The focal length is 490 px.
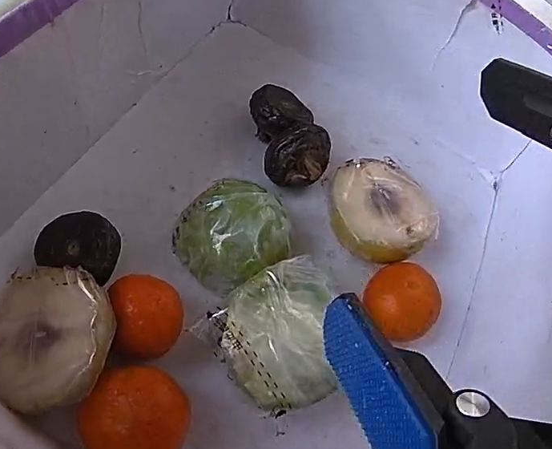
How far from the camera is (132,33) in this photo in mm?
229

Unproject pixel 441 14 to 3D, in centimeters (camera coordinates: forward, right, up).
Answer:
(28.7, 11.3, 12.8)

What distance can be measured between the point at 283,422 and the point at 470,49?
0.248 meters

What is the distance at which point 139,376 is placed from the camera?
6.89 inches

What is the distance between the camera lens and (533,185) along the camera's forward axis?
0.983 ft

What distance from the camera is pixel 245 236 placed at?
224 mm

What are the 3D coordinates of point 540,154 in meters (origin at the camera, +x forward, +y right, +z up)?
(0.297, 0.182, 0.040)

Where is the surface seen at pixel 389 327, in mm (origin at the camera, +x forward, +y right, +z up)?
(233, 57, -50)

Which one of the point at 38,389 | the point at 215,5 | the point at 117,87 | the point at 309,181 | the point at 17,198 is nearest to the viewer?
the point at 38,389

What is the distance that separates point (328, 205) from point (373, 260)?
4.9cm

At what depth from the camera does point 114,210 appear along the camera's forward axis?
24.3cm

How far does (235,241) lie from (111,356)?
0.245 feet

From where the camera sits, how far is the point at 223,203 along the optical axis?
23.1 centimetres

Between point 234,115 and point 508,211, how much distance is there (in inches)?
7.87

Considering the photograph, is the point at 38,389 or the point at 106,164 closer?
the point at 38,389

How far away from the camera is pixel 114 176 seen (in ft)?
0.827

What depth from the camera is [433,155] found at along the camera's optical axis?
0.331 metres

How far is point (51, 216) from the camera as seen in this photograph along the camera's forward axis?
22.9 centimetres

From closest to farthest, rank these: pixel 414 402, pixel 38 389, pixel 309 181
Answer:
pixel 414 402
pixel 38 389
pixel 309 181

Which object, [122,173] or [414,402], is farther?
[122,173]

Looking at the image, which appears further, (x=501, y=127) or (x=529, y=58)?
(x=501, y=127)

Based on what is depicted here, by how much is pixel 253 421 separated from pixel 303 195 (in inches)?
5.07

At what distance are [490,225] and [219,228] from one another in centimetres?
19.7
